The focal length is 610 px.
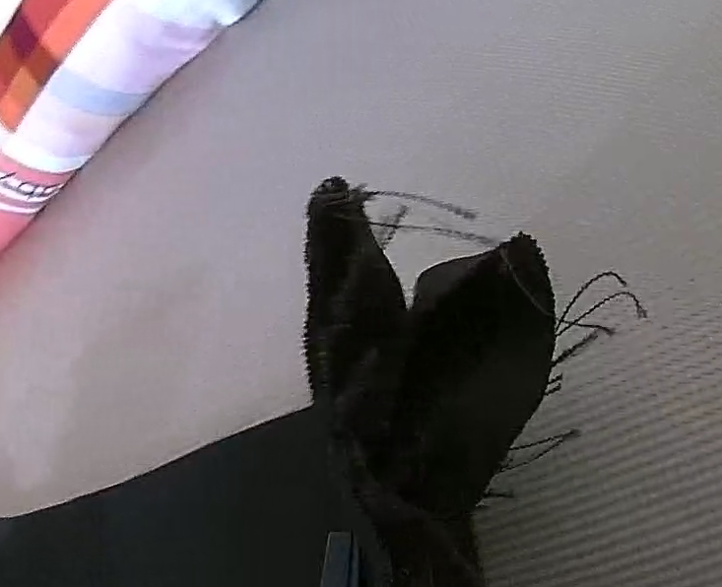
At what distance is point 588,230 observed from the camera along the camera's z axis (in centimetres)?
18.1

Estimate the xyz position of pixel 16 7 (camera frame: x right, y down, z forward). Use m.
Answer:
(-0.285, -0.254, 0.413)

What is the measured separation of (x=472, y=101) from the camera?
239 mm

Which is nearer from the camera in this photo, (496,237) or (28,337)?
(496,237)

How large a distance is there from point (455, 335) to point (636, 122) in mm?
116

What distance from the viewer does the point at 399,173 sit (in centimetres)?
24.6

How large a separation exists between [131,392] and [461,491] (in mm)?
230

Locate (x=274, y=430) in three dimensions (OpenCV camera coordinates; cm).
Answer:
(-3.2, 5.0, 21.9)

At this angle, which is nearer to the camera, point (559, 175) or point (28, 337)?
point (559, 175)

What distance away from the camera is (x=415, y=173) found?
0.24 metres

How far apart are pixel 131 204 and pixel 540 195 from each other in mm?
309

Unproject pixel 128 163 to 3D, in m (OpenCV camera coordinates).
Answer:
(-0.182, -0.108, 0.453)

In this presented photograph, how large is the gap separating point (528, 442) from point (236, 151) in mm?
250

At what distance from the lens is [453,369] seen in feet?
0.42

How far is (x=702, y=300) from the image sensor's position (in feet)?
0.49

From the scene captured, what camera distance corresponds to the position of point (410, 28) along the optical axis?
0.29 meters

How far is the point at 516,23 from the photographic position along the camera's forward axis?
0.805ft

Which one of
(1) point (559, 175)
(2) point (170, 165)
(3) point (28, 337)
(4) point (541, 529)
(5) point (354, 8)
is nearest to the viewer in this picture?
(4) point (541, 529)

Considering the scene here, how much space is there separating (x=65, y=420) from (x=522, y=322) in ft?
1.05

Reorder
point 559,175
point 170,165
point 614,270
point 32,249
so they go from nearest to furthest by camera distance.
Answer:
point 614,270 < point 559,175 < point 170,165 < point 32,249

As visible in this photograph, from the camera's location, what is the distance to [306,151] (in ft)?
0.97

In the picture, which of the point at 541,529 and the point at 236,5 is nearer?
the point at 541,529

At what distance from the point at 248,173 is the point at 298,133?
0.118 feet
